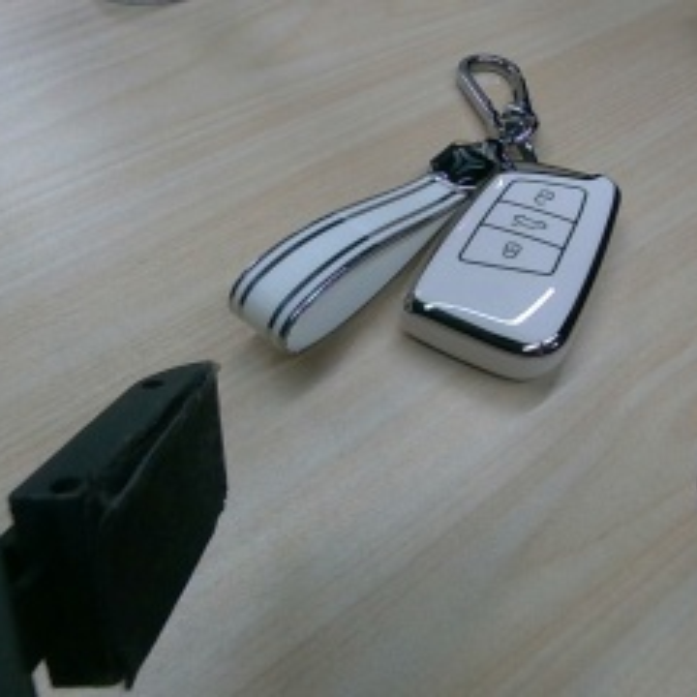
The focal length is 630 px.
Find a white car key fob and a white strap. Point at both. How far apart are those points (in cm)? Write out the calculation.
White car key fob: at (498, 294), depth ≈ 14.7 cm
White strap: at (300, 288), depth ≈ 14.2 cm
Offset in the image plane ≈ 4.5 cm
Depth offset = 14.7 - 14.2 = 0.5 cm
Straight-line distance = √(offset in the image plane² + depth offset²) = √(4.5² + 0.5²) = 4.5 cm
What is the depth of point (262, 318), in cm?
14.1
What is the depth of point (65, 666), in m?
0.066
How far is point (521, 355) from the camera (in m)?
0.144
